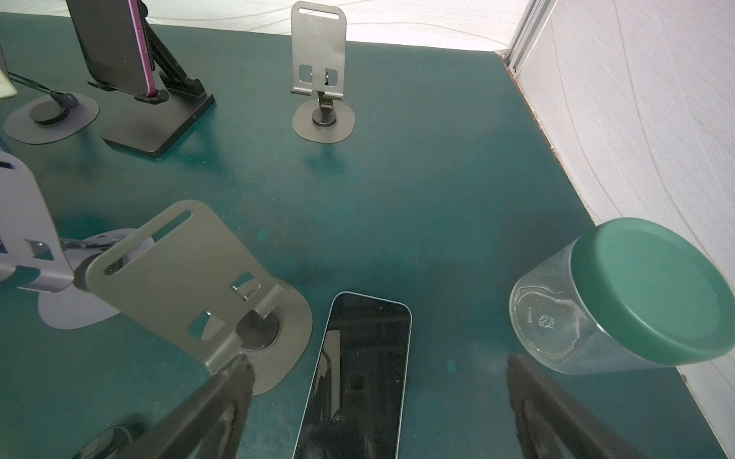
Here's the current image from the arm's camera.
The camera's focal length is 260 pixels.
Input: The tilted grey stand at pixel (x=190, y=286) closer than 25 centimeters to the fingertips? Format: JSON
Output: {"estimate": true}
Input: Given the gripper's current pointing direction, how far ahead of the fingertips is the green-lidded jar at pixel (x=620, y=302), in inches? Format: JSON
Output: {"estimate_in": 1.8}
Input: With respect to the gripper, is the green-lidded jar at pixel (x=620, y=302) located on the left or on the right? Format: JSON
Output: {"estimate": "right"}
